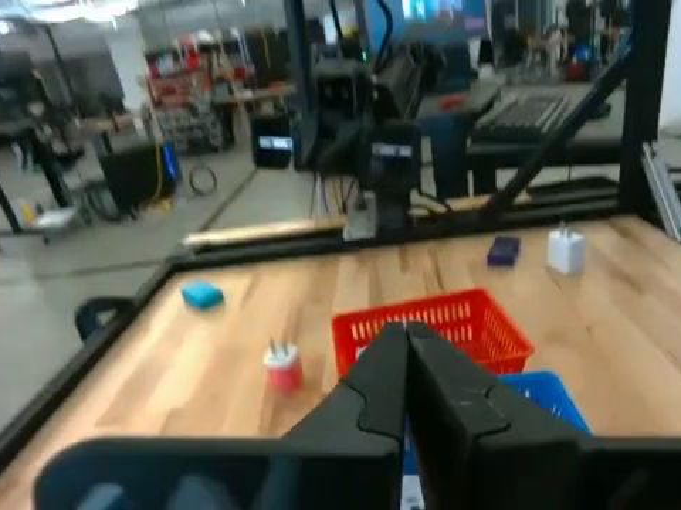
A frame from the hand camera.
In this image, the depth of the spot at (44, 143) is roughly 359cm.
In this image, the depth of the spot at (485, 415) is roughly 6cm.
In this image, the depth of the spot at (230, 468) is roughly 4cm.
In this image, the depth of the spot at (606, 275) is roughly 53cm.
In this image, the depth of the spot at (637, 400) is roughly 35cm.
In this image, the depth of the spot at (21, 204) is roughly 383cm.
